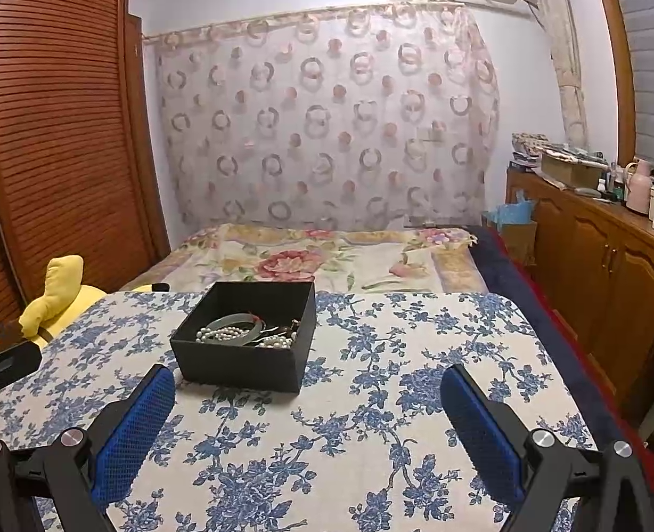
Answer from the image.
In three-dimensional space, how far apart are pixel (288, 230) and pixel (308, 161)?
2.4 feet
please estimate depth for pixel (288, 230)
5.2 feet
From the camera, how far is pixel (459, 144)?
6.3 feet
